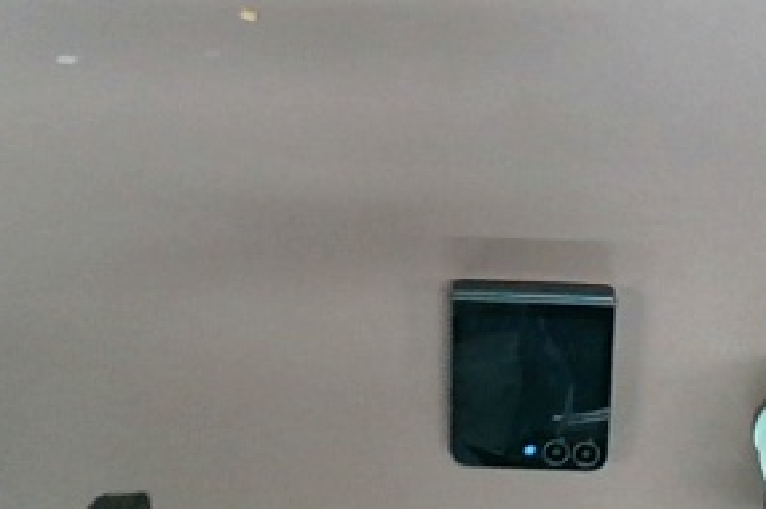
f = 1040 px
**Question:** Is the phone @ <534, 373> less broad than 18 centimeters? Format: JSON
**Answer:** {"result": true}

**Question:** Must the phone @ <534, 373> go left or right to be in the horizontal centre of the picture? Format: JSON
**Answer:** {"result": "left"}

